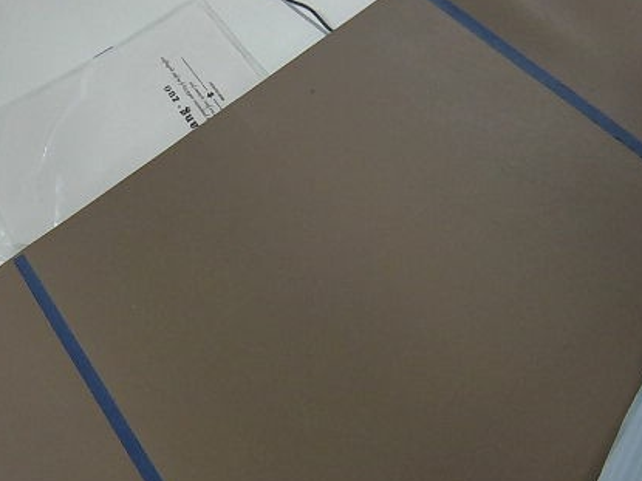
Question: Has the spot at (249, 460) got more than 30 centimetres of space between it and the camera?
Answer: Yes

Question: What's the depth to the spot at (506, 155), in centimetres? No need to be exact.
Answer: 53 centimetres

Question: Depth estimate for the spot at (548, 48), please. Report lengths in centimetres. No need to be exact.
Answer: 57 centimetres

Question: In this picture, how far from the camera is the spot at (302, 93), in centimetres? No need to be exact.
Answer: 59 centimetres

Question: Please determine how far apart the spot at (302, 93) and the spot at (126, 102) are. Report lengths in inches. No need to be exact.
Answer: 10 inches

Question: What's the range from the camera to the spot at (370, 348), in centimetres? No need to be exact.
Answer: 48 centimetres

